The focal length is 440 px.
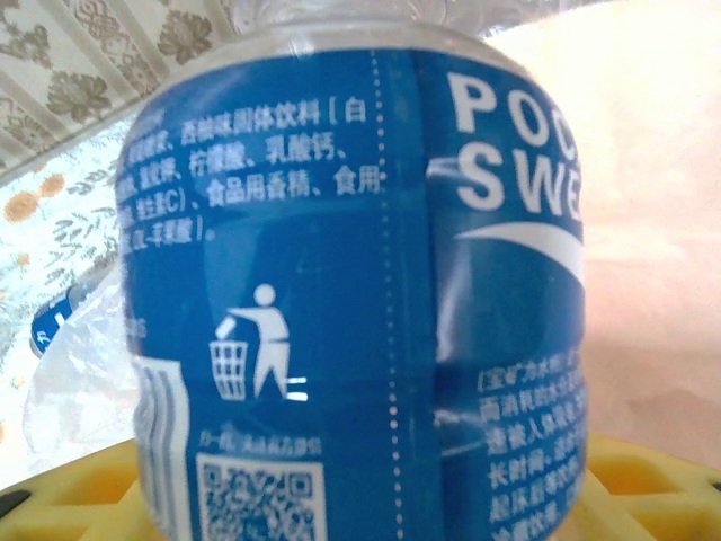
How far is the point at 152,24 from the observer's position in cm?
48.7

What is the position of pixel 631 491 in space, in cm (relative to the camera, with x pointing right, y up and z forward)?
(4.4, -3.6, 7.1)

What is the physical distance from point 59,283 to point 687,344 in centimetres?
52.8

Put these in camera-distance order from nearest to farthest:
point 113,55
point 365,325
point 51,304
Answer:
1. point 365,325
2. point 51,304
3. point 113,55

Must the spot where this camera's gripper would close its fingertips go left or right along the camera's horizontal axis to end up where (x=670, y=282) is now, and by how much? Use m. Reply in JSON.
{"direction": "right", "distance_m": 0.144}

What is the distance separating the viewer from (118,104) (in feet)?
1.764

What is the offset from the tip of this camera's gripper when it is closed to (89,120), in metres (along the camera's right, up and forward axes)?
(-0.337, 0.219, 0.439)

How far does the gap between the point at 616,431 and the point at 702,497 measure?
9.01 inches

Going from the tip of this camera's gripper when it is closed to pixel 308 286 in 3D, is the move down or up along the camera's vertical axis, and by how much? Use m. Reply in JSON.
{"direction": "up", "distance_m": 0.034}

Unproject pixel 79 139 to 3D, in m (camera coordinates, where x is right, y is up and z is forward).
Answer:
(-0.338, 0.156, 0.517)

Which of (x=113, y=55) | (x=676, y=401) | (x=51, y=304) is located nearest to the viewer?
(x=676, y=401)

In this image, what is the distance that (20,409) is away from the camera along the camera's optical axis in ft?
1.330

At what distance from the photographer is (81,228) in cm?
46.9

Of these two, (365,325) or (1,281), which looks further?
(1,281)

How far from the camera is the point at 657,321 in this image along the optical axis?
0.218 metres

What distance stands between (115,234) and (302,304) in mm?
487

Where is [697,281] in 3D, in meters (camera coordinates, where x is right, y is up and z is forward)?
(0.152, -0.005, 0.198)

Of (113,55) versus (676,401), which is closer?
(676,401)

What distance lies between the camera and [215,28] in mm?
532

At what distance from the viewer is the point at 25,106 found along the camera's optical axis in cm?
48.2

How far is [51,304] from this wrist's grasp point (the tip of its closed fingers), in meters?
0.387

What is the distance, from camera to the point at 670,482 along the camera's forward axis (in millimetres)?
64

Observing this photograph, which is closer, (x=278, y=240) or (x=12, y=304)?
(x=278, y=240)

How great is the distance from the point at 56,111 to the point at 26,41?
0.273 ft

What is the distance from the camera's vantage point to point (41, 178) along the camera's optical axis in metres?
0.497

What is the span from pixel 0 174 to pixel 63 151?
78mm

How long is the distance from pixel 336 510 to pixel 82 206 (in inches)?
21.12
